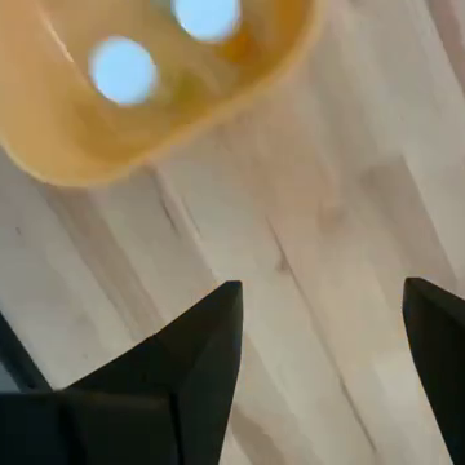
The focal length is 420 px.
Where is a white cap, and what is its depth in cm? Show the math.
Location: (123, 66)
Edges: (94, 49), (152, 92)
Span in pixels = sqrt((152 - 94)^2 + (92 - 49)^2) = 72 px
Actual span: about 3.0 cm
Distance from the camera = focal length * actual span / span in pixels = 420 * 3.0 / 72 = 17.5 cm
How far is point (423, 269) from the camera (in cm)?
25.8
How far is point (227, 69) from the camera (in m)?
0.24
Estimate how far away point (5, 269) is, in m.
0.27
